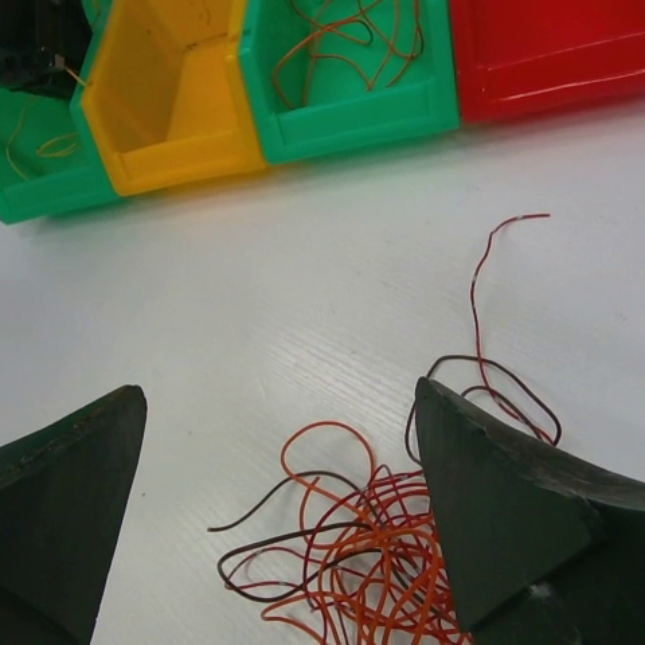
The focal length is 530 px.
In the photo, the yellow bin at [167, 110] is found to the left of the gripper.
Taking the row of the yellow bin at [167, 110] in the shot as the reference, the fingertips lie below it.
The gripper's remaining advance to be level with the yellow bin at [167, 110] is 13.2 in.
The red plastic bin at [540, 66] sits 9.3 in from the gripper's fingertips.
